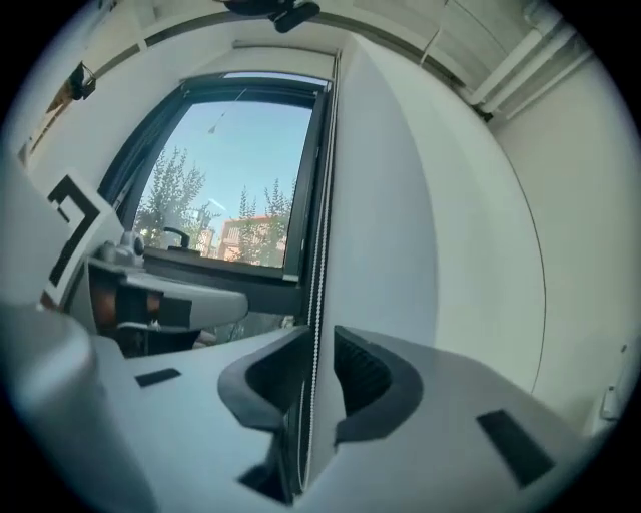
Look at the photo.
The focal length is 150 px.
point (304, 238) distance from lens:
33 centimetres
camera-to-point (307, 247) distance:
33 centimetres
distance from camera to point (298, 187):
35 centimetres
